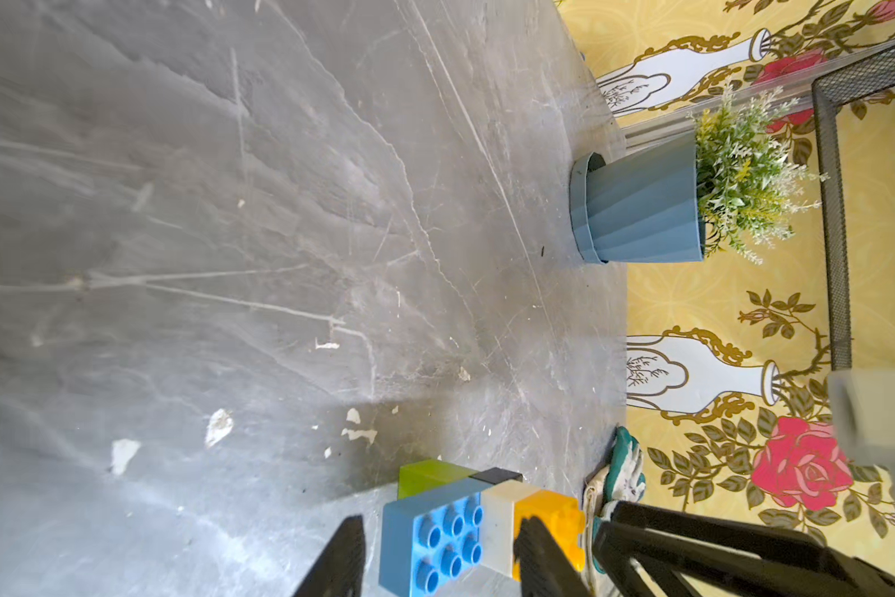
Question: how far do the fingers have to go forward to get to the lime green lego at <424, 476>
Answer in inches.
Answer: 3.5

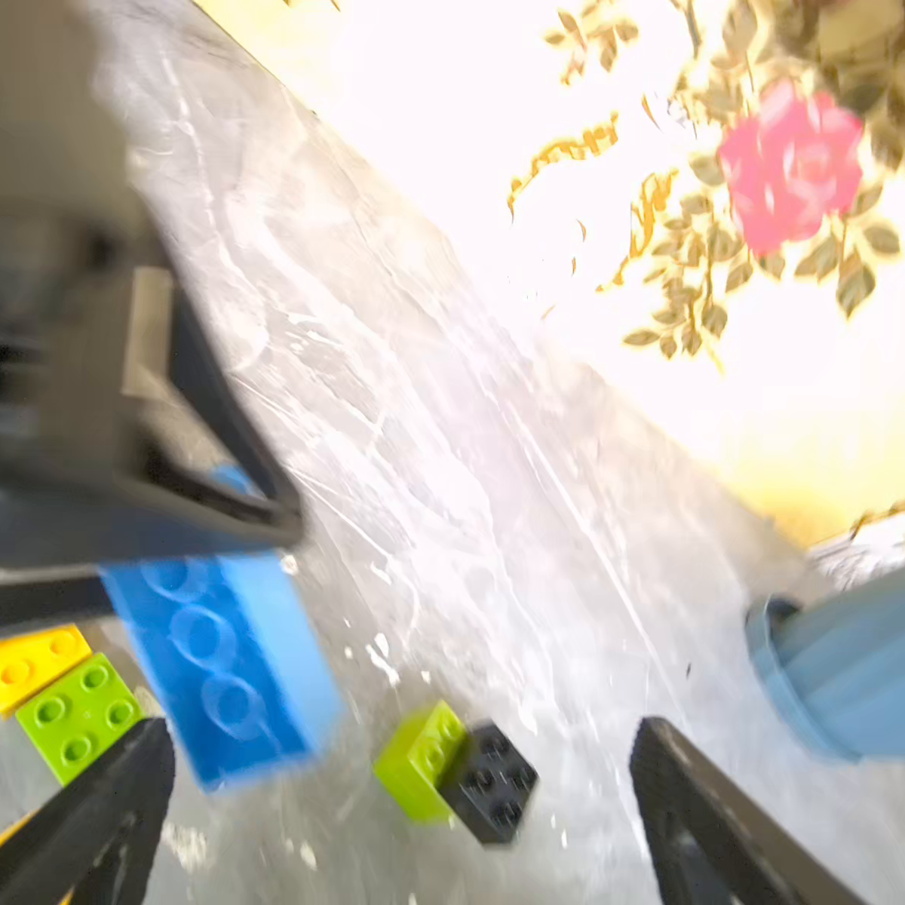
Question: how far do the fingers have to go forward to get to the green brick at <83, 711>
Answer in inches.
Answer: 2.5

